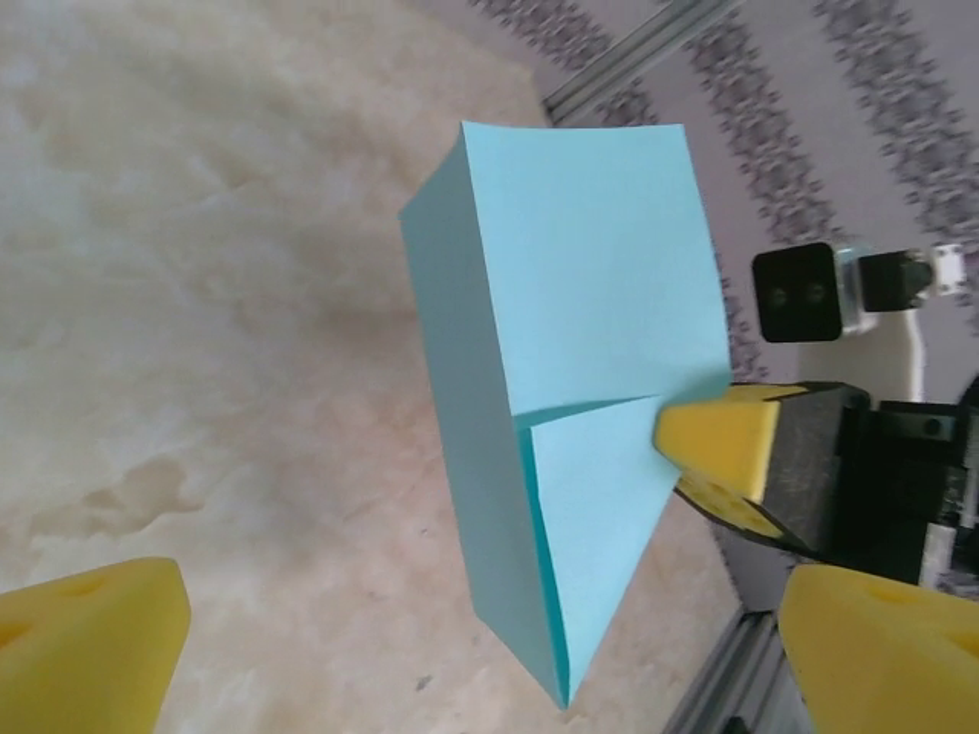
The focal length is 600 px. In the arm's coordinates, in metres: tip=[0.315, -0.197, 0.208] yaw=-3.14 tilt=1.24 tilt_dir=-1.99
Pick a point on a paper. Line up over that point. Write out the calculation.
Paper: at (552, 447)
Going straight down, the gripper lands at: (31, 678)
Error right in the picture ≈ 0.060 m
Error up in the picture ≈ 0.056 m
Picture right, in the arm's axes = (cos(yaw), sin(yaw)) = (cos(-3.14), sin(-3.14)) = (-1.000, -0.002)
Picture up, in the arm's axes = (-sin(yaw), cos(yaw)) = (0.002, -1.000)
Move = error right × picture right + error up × picture up = 0.060 × (-1.000, -0.002) + 0.056 × (0.002, -1.000) = (-0.060, -0.056) m
Target = tip + move = (0.315, -0.197) + (-0.060, -0.056) = (0.255, -0.253) m
Length of the move = √((-0.060)² + (-0.056)²) = 0.082 m
Lined up before moving (within 0.02 m)? 0.082 ≥ 0.02, so no
